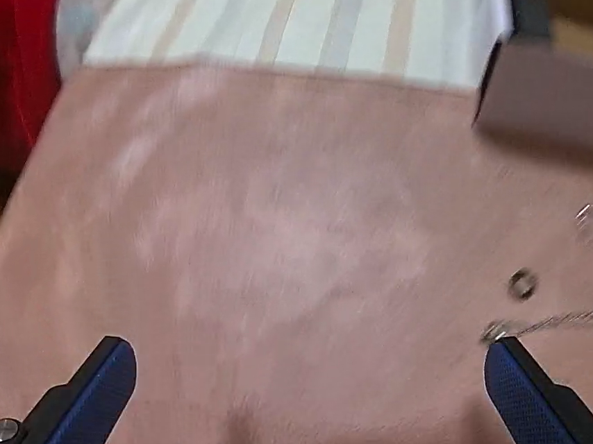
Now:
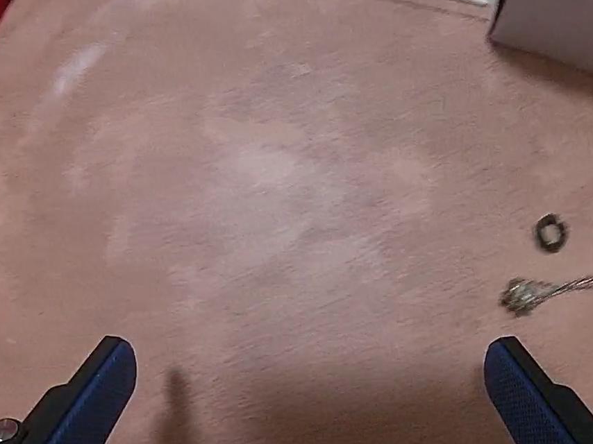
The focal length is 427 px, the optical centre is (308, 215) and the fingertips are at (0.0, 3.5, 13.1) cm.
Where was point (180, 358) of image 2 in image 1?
[233, 397]
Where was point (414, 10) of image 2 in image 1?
[412, 101]
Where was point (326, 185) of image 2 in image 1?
[345, 255]
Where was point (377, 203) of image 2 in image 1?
[384, 267]
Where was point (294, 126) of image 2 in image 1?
[318, 207]
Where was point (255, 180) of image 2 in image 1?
[289, 252]
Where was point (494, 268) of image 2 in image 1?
[476, 314]
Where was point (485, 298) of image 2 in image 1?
[468, 338]
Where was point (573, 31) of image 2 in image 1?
[542, 115]
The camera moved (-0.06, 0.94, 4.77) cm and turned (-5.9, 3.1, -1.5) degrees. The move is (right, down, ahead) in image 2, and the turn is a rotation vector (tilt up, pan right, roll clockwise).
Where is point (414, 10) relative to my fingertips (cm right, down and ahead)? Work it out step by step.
Same point in image 1: (412, 101)
Lens distortion: too large to triangulate
Depth by eye ≈ 17.6 cm
Right of the camera ≈ 4.9 cm
Down from the camera ≈ -9.5 cm
From the fingertips = (right, down, depth) - fingertips = (4.9, -9.5, 17.6) - (0.0, 3.5, 13.1) = (4.9, -13.0, 4.5) cm
Between the fingers? no
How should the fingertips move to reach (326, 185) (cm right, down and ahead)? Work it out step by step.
Same point in image 1: (345, 255)
Lens distortion: small
With the camera's turn undone = (345, 255) rotated by (5.9, -3.1, 1.5) degrees = (321, 211)
Parallax in y = 211 - 185 = 26 px
Pixels from centre = 211 - 215 = -4 px
Depth = (focal length × move down - pixels from centre × move ahead) / parallax = (427 × 0.94 - (-4) × 4.77) / 26 = (401.38 - (-19.08)) / 26 = 420.46 / 26 = 16.2 cm
Right of the camera = (x - centre x) × depth / focal length = (326 - 308) × 16.2 / 427 = 0.7 cm
Down from the camera = (y - centre y) × depth / focal length = (185 - 215) × 16.2 / 427 = -1.1 cm
From the fingertips = (right, down, depth) - fingertips = (0.7, -1.1, 16.2) - (0.0, 3.5, 13.1) = (0.7, -4.6, 3.1) cm
Between the fingers? no
